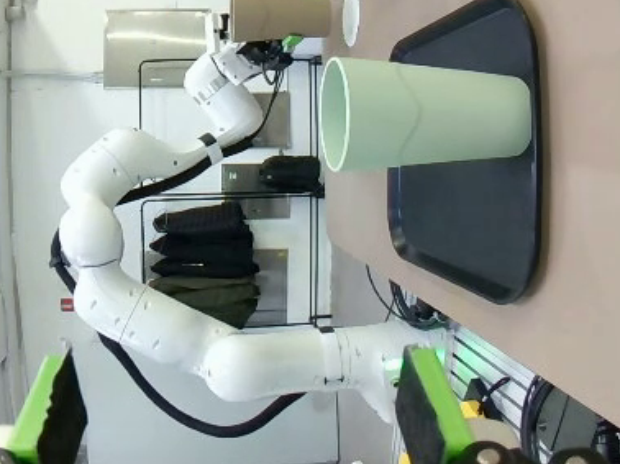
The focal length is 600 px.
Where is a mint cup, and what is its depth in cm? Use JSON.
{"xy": [391, 113], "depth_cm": 39.9}
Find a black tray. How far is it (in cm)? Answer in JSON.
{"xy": [463, 218], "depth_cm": 55.2}
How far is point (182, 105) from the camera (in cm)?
451.1
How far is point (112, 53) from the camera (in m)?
4.47
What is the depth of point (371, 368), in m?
0.93
